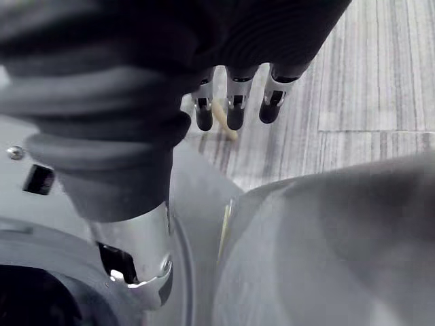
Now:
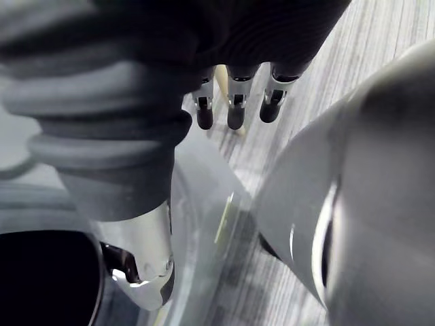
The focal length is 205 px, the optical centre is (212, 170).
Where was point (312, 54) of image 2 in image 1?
on the gripper
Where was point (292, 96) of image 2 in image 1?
hidden
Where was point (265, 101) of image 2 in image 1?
on the gripper
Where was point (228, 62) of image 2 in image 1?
on the gripper
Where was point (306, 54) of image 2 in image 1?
on the gripper
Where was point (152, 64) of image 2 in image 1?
on the gripper
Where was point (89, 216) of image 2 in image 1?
on the gripper
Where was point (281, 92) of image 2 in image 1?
on the gripper
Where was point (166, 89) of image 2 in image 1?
on the gripper
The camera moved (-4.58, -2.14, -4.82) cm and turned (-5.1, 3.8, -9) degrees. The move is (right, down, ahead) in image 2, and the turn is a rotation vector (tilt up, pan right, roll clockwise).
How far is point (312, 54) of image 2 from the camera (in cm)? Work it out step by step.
Match in image 1: it moves with the camera, so can't triangulate
Estimated depth ≈ 8.9 cm
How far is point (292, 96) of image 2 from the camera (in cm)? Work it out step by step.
Match in image 1: hidden, so can't triangulate
Estimated depth ≈ 61.4 cm
